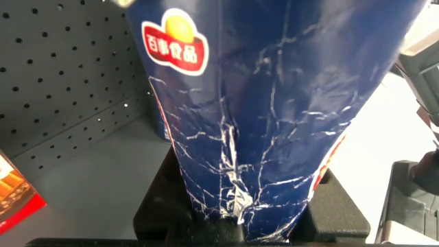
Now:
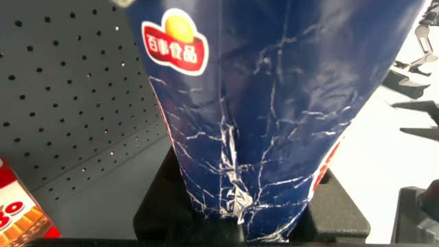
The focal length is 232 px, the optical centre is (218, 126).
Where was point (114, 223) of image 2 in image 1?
[102, 192]
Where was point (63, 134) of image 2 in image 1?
[42, 96]
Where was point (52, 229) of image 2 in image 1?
[35, 197]
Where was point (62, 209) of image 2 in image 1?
[47, 178]
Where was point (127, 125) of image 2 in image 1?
[115, 92]
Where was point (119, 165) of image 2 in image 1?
[108, 135]
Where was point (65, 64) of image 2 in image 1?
[38, 13]
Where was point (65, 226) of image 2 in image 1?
[51, 195]
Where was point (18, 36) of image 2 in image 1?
out of view
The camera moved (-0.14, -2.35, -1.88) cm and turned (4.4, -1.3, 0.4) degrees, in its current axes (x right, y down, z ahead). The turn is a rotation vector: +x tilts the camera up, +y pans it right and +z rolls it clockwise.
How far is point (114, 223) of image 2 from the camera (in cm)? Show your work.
Match in image 1: (102, 192)
Lens distortion: small
Without the rotation = (102, 192) rotated by (-4.4, 1.3, -0.4) degrees = (106, 212)
Disparity in y = 212 - 223 = -11 px
Pixels from centre = 212 - 126 = 86 px
Depth = (focal length * move down - pixels from centre * move ahead) / disparity = (232 * (-2.35) - 86 * (-1.88)) / (-11) = (-545.2 - (-161.68)) / (-11) = -383.52 / (-11) = 34.9 cm
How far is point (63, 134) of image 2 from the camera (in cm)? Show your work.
Match in image 1: (42, 96)
Lens distortion: small
Without the rotation = (42, 96) rotated by (-4.4, 1.3, -0.4) degrees = (51, 115)
Disparity in y = 115 - 134 = -19 px
Pixels from centre = 115 - 126 = -11 px
Depth = (focal length * move down - pixels from centre * move ahead) / disparity = (232 * (-2.35) - (-11) * (-1.88)) / (-19) = (-545.2 - 20.68) / (-19) = -565.88 / (-19) = 29.8 cm
